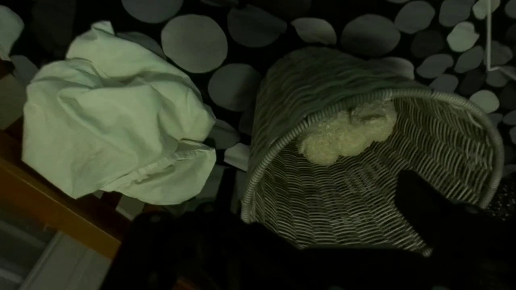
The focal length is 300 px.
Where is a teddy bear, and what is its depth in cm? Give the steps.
Position in the image: (342, 137)
Edge pixels: (299, 151), (396, 115)
Apparent span = √((396 - 299)² + (151 - 115)²) = 103 px
Physical span ≈ 15.8 cm
Depth = focal length · physical span / apparent span = 300 · 15.8 / 103 = 46.0 cm
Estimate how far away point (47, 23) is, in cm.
45.0
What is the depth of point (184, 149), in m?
0.516
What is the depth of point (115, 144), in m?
0.422
